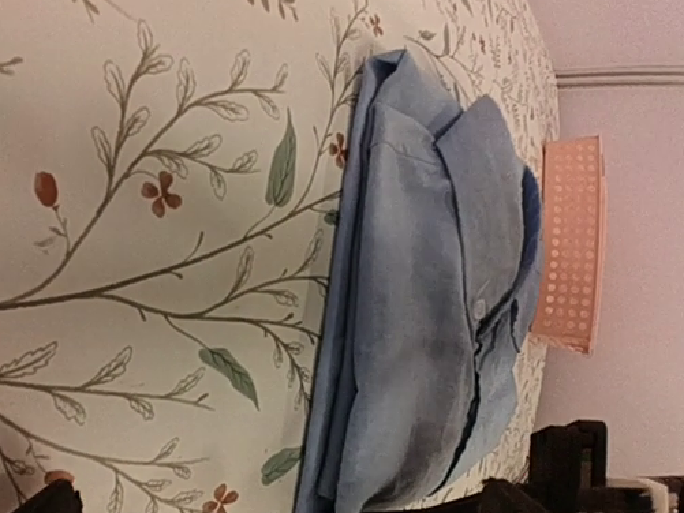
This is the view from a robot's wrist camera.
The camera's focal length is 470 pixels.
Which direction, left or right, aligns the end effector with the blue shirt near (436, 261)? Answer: Right
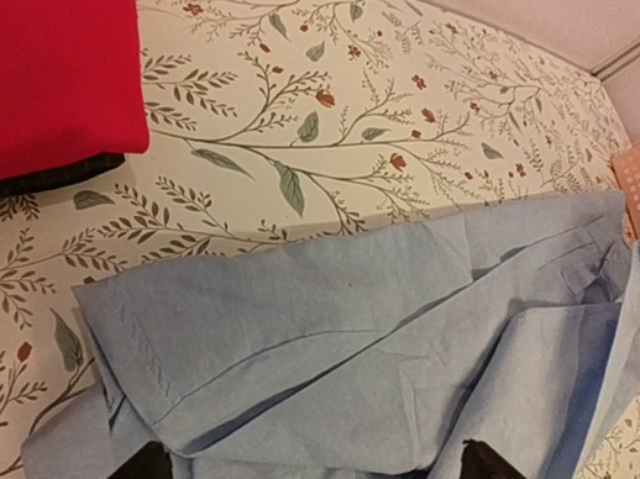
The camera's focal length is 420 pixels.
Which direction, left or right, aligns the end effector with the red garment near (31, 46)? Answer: Left
